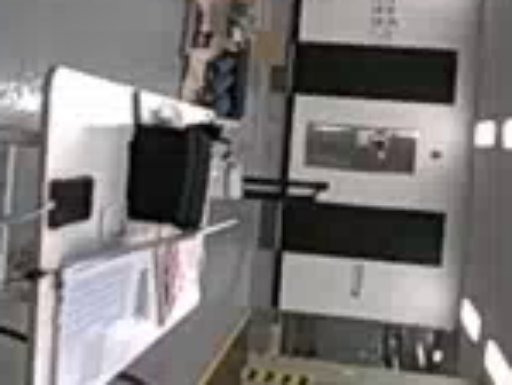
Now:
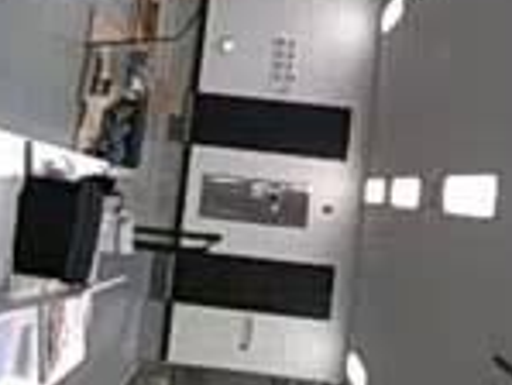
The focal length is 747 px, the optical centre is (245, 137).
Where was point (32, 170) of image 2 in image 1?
[141, 118]
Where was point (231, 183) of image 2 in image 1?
[337, 132]
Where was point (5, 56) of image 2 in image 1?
[108, 13]
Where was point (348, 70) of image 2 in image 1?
[453, 11]
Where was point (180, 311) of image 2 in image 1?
[289, 259]
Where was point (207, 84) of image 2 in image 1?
[308, 32]
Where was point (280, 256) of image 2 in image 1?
[388, 203]
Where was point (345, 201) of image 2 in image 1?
[453, 145]
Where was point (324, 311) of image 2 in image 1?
[435, 257]
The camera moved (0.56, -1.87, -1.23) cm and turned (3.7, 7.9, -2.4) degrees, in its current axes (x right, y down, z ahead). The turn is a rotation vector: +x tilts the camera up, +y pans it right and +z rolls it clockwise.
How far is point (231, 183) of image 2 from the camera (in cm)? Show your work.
In image 1: (337, 132)
Lens distortion: small
With the camera's turn undone = (337, 132) rotated by (-3.7, -7.9, 2.4) degrees = (233, 182)
Shift in x = 233 − 231 = 2 px, too small to triangulate
Estimated depth ≈ 840.7 cm
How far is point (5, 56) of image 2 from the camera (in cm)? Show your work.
In image 1: (108, 13)
Lens distortion: small
With the camera's turn undone = (108, 13) rotated by (-3.7, -7.9, 2.4) degrees = (4, 51)
Shift in y = 51 − 56 = -5 px, too small to triangulate
Estimated depth ≈ 321.1 cm
